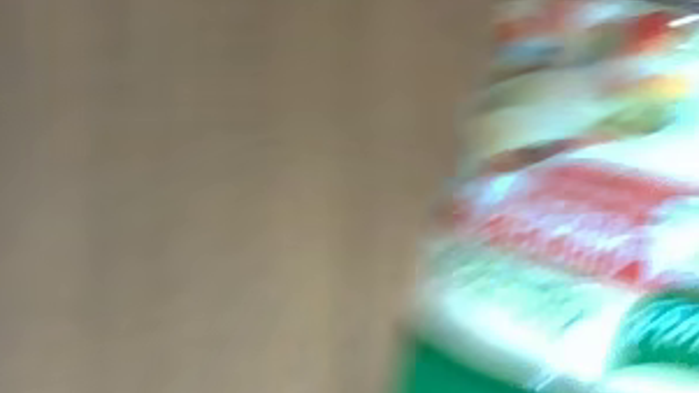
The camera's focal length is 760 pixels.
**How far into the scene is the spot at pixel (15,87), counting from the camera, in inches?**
about 13.8 inches

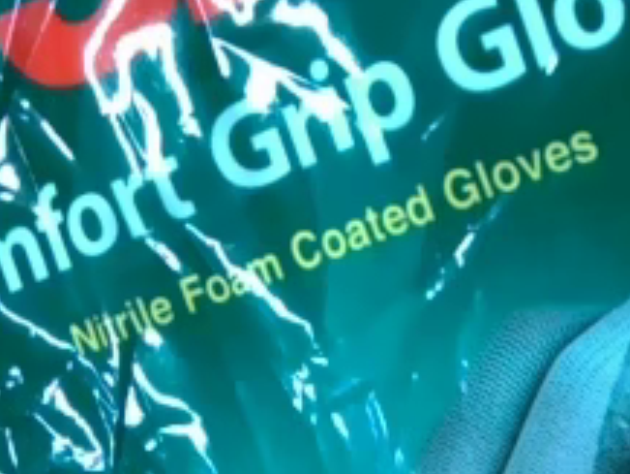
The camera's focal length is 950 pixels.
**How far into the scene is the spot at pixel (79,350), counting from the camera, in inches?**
about 4.6 inches

